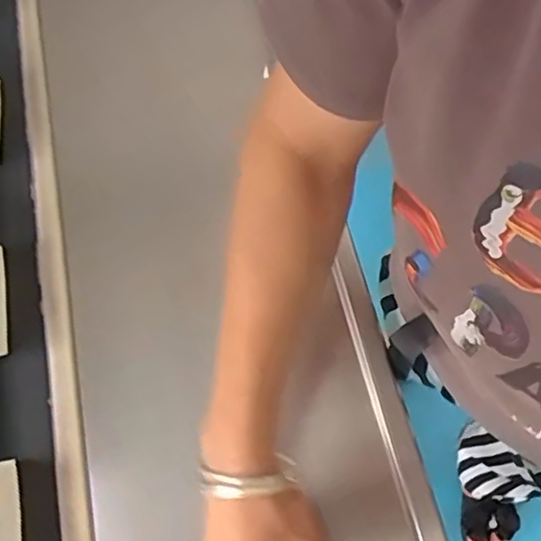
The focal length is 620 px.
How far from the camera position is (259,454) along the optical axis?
0.38 m

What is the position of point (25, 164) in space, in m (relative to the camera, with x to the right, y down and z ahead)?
(-0.229, -0.102, 0.630)

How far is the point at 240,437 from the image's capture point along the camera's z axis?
379 mm

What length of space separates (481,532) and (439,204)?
1.07 meters

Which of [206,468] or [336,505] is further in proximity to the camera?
[336,505]

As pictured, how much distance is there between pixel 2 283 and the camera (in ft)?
1.82

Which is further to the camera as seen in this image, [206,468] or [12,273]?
[12,273]

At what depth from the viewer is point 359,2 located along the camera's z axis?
0.812 feet

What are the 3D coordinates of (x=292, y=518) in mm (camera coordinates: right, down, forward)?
(15, 151, 385)

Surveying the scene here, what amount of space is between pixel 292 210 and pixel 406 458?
23.5 cm

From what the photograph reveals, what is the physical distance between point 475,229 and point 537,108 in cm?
5.3

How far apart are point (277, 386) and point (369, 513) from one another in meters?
0.52

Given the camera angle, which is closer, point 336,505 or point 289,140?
point 289,140

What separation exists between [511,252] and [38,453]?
42.5cm

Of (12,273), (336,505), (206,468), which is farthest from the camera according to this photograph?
(336,505)

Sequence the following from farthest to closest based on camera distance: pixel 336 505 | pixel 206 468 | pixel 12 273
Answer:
pixel 336 505 > pixel 12 273 > pixel 206 468

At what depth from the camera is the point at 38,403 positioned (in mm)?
531

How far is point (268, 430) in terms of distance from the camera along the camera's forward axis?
1.266ft

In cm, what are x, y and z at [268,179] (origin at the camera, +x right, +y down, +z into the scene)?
(0.0, -5.6, 38.6)

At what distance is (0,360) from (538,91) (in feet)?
1.59

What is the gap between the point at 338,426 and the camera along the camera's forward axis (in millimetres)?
855

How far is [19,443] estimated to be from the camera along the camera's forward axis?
1.707 feet

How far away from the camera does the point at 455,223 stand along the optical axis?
231mm
